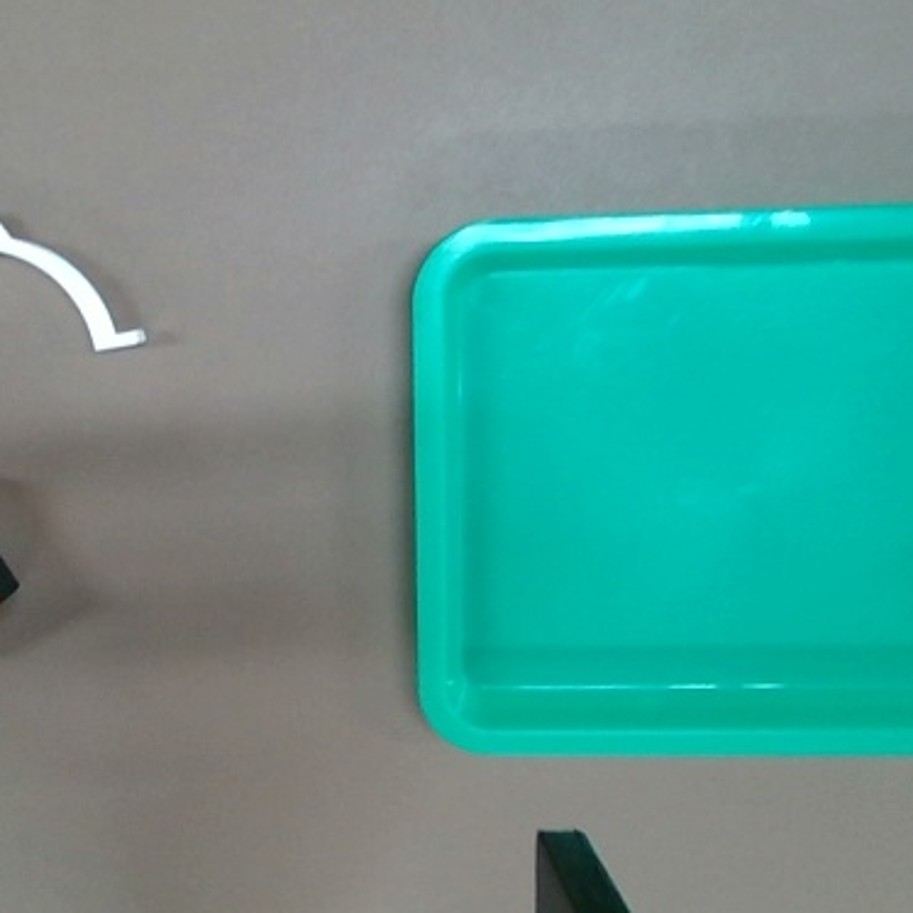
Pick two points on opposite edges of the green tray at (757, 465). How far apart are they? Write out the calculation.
True size ≈ 26.1 cm
Edge pixels: (755, 211), (755, 750)
Size in pixels = 750 − 211 = 539 px
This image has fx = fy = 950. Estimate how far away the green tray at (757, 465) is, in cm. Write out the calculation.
Depth = focal length × true size ÷ size in pixels = 950 × 26.1 ÷ 539 = 46.0 cm
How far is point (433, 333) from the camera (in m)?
0.44
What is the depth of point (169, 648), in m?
0.51
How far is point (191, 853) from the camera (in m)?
0.54
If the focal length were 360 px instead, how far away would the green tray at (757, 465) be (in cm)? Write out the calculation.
Depth = focal length × true size ÷ size in pixels = 360 × 26.1 ÷ 539 = 17.4 cm
